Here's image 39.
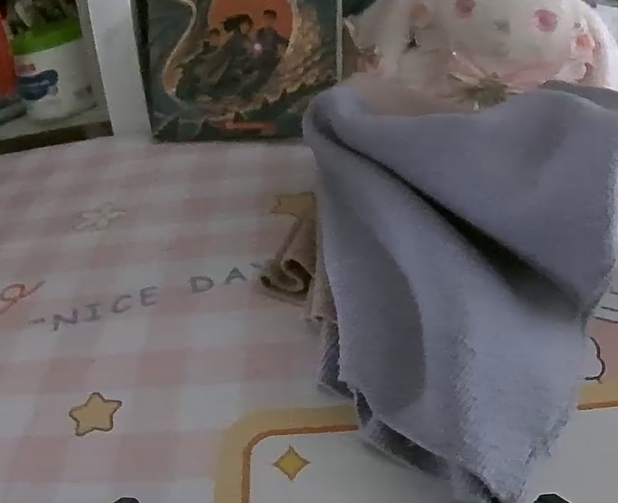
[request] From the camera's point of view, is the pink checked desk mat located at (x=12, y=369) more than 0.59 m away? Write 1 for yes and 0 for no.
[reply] 0
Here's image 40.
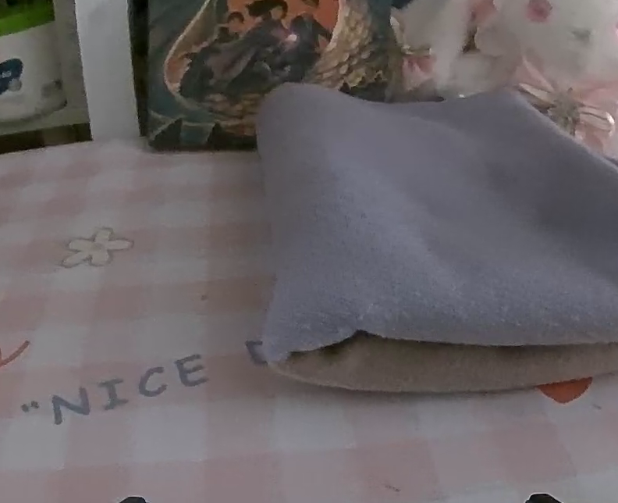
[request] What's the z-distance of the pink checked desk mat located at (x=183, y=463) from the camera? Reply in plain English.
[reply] Looks like 0.184 m.
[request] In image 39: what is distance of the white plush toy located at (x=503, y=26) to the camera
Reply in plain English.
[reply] Close to 0.400 m.
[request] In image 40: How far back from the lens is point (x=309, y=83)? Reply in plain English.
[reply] Its depth is about 0.367 m.
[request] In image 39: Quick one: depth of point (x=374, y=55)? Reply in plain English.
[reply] The camera is 0.458 m from point (x=374, y=55).
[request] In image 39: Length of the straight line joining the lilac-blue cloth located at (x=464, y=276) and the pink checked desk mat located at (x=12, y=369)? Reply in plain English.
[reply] About 0.230 m.
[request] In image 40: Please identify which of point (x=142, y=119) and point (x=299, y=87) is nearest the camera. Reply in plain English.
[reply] Point (x=299, y=87).
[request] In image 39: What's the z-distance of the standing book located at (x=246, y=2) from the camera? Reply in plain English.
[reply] Depth: 0.437 m.
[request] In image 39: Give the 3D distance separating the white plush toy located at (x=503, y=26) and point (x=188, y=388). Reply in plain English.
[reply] They're about 0.339 m apart.
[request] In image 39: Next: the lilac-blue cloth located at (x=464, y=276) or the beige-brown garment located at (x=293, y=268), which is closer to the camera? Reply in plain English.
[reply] Pretty sure it's the lilac-blue cloth.
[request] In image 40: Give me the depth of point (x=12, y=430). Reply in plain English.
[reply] About 0.193 m.
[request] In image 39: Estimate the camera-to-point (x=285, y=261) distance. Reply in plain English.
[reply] 0.304 m, roughly.
